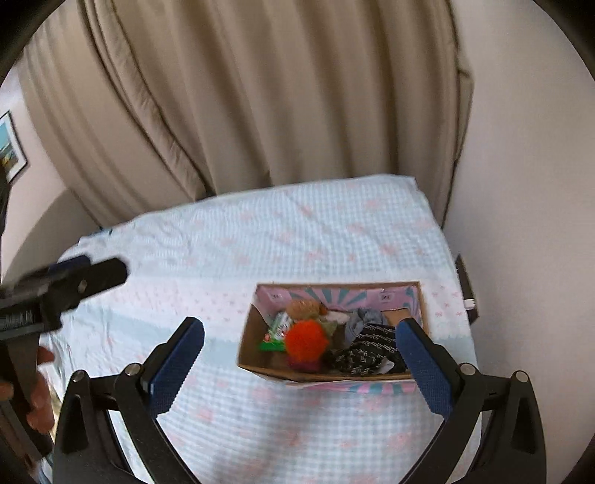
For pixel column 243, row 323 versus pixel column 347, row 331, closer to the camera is pixel column 347, row 331.
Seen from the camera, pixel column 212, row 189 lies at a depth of 945 mm.
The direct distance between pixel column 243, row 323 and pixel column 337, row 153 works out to 614 mm.
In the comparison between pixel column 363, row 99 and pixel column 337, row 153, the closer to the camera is pixel column 363, row 99.
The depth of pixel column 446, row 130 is 560 mm.
